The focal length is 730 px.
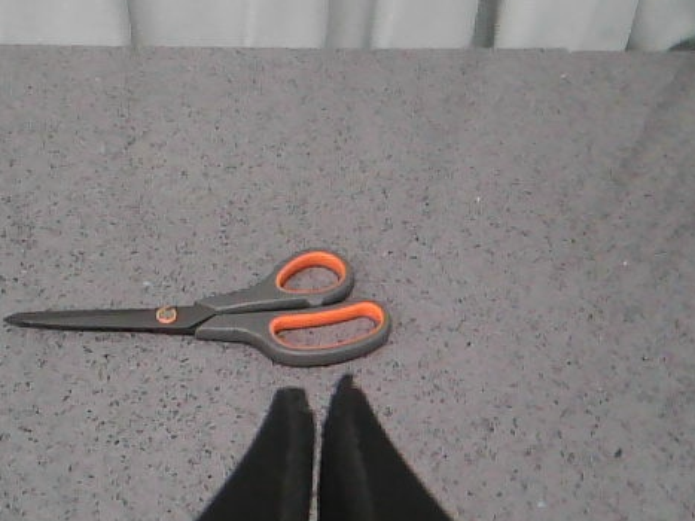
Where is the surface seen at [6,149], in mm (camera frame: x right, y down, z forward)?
(-221, -72, 468)

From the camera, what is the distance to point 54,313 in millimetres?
382

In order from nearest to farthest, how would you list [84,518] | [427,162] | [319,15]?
[84,518], [427,162], [319,15]

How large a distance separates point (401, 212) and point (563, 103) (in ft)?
0.693

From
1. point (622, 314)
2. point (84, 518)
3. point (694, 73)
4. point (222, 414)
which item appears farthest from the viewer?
point (694, 73)

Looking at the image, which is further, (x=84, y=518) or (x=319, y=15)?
(x=319, y=15)

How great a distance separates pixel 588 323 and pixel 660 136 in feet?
0.760

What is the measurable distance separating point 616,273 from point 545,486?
0.168 m

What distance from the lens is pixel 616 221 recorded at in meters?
0.512

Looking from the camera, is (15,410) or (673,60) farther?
(673,60)

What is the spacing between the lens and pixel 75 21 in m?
0.545

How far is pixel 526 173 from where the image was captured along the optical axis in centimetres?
53.4

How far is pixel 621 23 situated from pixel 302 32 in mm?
288

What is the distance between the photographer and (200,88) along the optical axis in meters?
0.549

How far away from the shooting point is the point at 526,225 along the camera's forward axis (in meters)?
0.495

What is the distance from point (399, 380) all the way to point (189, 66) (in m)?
0.316

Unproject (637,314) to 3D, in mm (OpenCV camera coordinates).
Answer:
(174, 32, 452)

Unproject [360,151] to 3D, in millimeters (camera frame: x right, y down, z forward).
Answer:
(10, -79, 525)

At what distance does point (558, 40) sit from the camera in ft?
2.150

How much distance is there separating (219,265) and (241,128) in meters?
0.134

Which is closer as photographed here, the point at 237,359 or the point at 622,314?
the point at 237,359

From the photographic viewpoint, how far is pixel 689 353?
437 millimetres

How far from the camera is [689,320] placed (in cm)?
45.5
